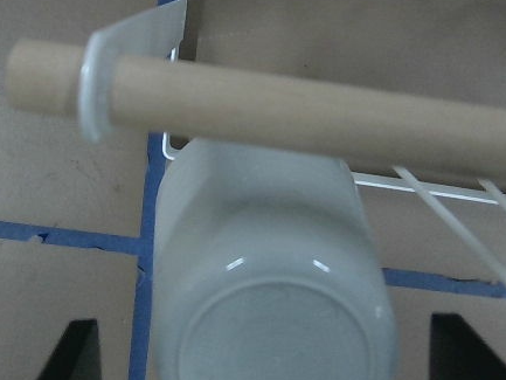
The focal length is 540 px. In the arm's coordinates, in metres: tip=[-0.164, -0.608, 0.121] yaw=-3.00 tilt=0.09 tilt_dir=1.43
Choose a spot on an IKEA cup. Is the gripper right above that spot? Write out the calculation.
IKEA cup: pixel (272, 319)
Spot straight below the gripper: (261, 329)
Error right in the picture ≈ 0.001 m
Error up in the picture ≈ 0.024 m
Picture right, in the arm's axes = (cos(yaw), sin(yaw)) = (cos(-3.00), sin(-3.00)) = (-0.990, -0.141)
Picture up, in the arm's axes = (-sin(yaw), cos(yaw)) = (0.141, -0.990)
Move = error right × picture right + error up × picture up = 0.001 × (-0.990, -0.141) + 0.024 × (0.141, -0.990) = (0.002, -0.024) m
Target = tip + move = (-0.164, -0.608) + (0.002, -0.024) = (-0.162, -0.632) m
Length of the move = √(0.002² + (-0.024)²) = 0.024 m
Lined up (within 0.02 m)? 0.024 ≥ 0.02, so no
